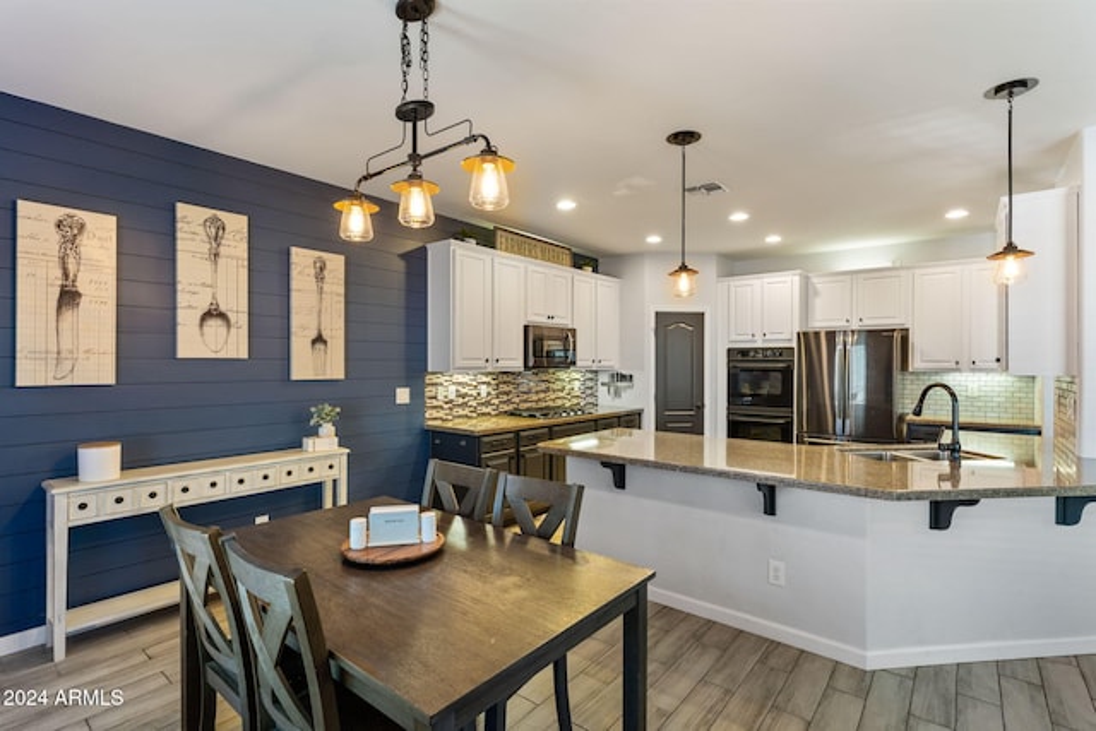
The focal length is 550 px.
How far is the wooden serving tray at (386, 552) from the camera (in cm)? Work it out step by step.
Endpoints: (339, 555), (443, 547)
Actual span: about 34.3 cm
Apparent span = sqrt((443 - 339)^2 + (555 - 547)^2) = 104 px
Depth = focal length * actual span / apparent span = 550 * 34.3 / 104 = 181.4 cm
